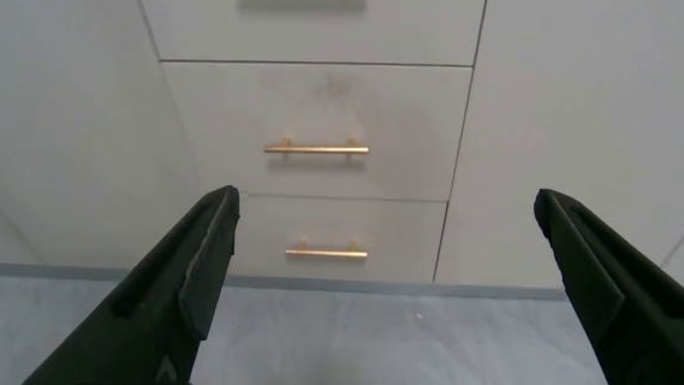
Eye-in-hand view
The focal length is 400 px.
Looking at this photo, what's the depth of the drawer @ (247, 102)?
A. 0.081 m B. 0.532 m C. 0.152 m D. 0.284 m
B
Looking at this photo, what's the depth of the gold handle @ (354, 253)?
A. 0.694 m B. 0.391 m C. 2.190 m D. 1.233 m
A
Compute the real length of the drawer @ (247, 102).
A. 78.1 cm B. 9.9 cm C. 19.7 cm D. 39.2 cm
D
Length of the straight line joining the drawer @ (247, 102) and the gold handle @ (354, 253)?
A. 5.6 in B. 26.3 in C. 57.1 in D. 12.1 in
D
